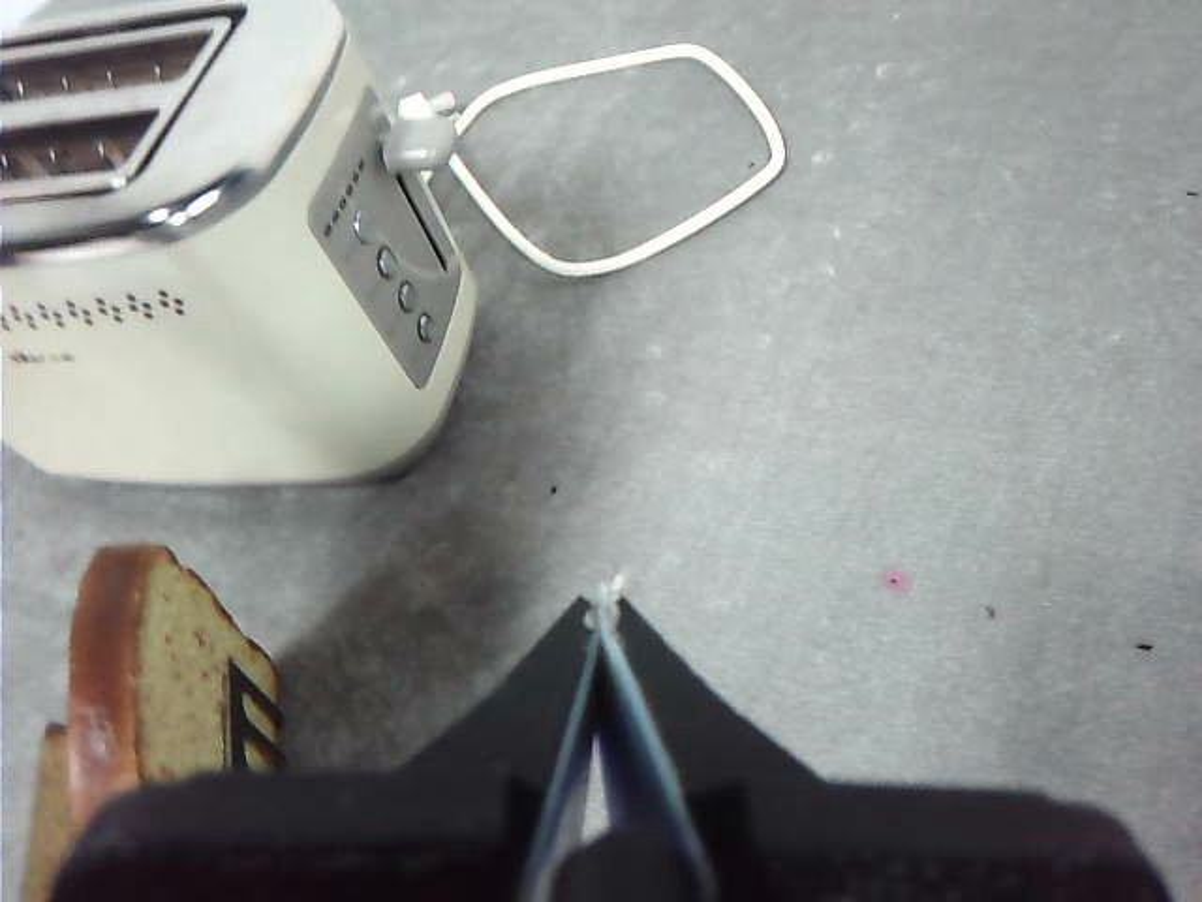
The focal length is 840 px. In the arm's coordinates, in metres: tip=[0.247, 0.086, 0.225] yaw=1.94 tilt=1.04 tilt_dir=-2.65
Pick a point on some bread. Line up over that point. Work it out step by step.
Bread: pixel (173, 690)
Spot straight below the gripper: (737, 892)
Gap right in the image ≈ -0.164 m
Gap up in the image ≈ 0.042 m
Image right, in the arm's axes = (cos(yaw), sin(yaw)) = (cos(1.94), sin(1.94)) = (-0.361, 0.933)
Image up, in the arm's axes = (-sin(yaw), cos(yaw)) = (-0.933, -0.361)
Move = gap right × image right + gap up × image up = -0.164 × (-0.361, 0.933) + 0.042 × (-0.933, -0.361) = (0.020, -0.168) m
Target = tip + move = (0.247, 0.086) + (0.020, -0.168) = (0.267, -0.082) m
Distance to move = √(0.020² + (-0.168)²) = 0.169 m
Lined up already (within 0.02 m)? 0.169 ≥ 0.02, so no
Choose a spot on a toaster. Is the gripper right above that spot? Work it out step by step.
Toaster: pixel (239, 305)
Spot straight below the gripper: (737, 892)
Gap right in the image ≈ -0.158 m
Gap up in the image ≈ 0.175 m
Image right, in the arm's axes = (cos(yaw), sin(yaw)) = (cos(1.94), sin(1.94)) = (-0.361, 0.933)
Image up, in the arm's axes = (-sin(yaw), cos(yaw)) = (-0.933, -0.361)
Move = gap right × image right + gap up × image up = -0.158 × (-0.361, 0.933) + 0.175 × (-0.933, -0.361) = (-0.106, -0.211) m
Target = tip + move = (0.247, 0.086) + (-0.106, -0.211) = (0.141, -0.125) m
Distance to move = √((-0.106)² + (-0.211)²) = 0.236 m
Lined up (within 0.02 m)? 0.236 ≥ 0.02, so no
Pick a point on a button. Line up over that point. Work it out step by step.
Button: pixel (385, 262)
Spot straight below the gripper: (737, 892)
Gap right in the image ≈ -0.123 m
Gap up in the image ≈ 0.230 m
Image right, in the arm's axes = (cos(yaw), sin(yaw)) = (cos(1.94), sin(1.94)) = (-0.361, 0.933)
Image up, in the arm's axes = (-sin(yaw), cos(yaw)) = (-0.933, -0.361)
Move = gap right × image right + gap up × image up = -0.123 × (-0.361, 0.933) + 0.230 × (-0.933, -0.361) = (-0.170, -0.198) m
Target = tip + move = (0.247, 0.086) + (-0.170, -0.198) = (0.077, -0.112) m
Distance to move = √((-0.170)² + (-0.198)²) = 0.261 m
Lined up already (within 0.02 m)? 0.261 ≥ 0.02, so no
